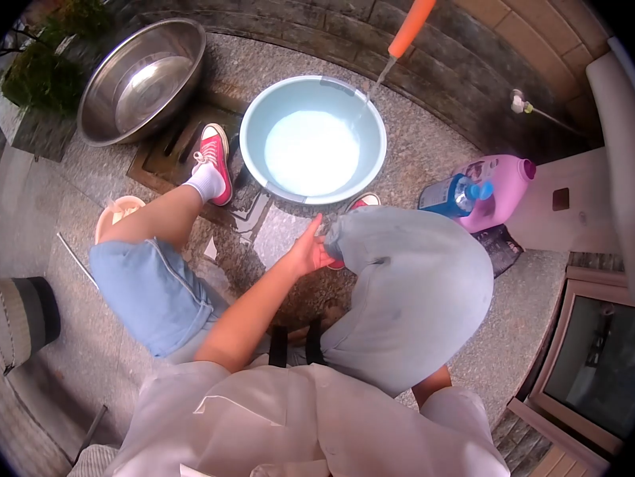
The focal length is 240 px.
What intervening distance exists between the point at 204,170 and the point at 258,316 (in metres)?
0.430

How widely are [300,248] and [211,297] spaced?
0.194 meters

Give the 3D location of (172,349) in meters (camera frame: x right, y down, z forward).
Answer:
(-0.227, 0.172, 0.304)

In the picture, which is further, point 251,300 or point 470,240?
point 251,300

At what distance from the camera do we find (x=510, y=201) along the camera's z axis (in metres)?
0.488

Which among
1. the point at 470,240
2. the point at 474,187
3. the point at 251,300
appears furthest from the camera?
the point at 474,187

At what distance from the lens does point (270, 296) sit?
0.383 m

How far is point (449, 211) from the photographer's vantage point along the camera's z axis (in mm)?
583

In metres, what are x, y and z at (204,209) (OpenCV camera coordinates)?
(-0.340, -0.089, 0.678)

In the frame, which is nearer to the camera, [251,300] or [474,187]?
[251,300]

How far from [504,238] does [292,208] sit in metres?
0.684

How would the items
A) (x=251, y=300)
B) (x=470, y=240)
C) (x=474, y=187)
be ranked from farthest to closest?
(x=474, y=187) > (x=251, y=300) > (x=470, y=240)

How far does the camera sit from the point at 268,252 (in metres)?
0.691

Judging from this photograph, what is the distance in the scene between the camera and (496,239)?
24.87 inches

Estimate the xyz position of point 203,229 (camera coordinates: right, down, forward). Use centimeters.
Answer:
(-34.5, -2.9, 68.4)

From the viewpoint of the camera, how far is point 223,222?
2.252ft

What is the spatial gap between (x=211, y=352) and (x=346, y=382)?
0.195 metres

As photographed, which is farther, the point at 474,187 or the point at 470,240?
the point at 474,187

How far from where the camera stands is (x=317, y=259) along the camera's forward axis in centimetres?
51.3

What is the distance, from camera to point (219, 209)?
26.88 inches

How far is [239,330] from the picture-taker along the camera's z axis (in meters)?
0.320

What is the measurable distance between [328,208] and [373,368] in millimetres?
503

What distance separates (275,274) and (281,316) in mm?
336
